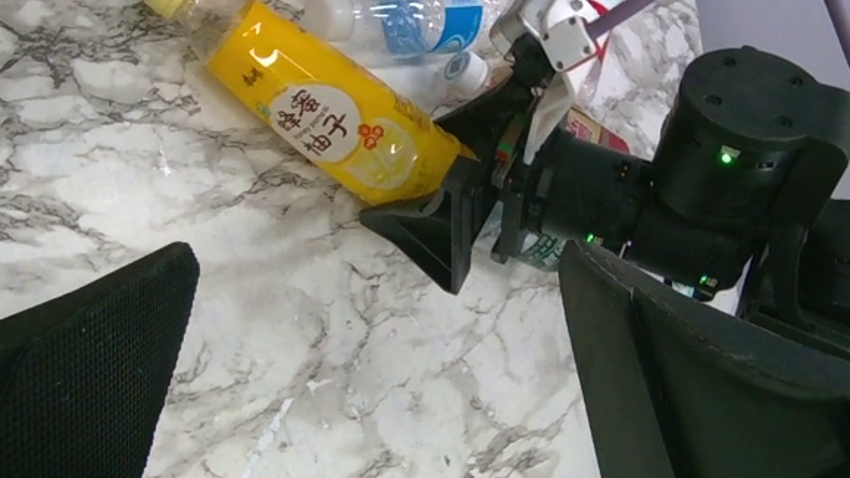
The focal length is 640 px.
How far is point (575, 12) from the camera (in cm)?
29.3
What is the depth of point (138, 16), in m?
0.35
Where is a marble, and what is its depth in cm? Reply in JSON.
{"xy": [13, 146], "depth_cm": 30.5}
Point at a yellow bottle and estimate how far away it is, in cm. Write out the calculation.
Location: (363, 134)
Opposite edges: (270, 124), (329, 45)
Span in the image = sqrt((329 - 270)**2 + (124 - 45)**2) = 99 px
Physical span ~ 5.6 cm
Distance = focal length * physical span / span in the image = 640 * 5.6 / 99 = 36.2 cm
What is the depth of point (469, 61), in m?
0.46
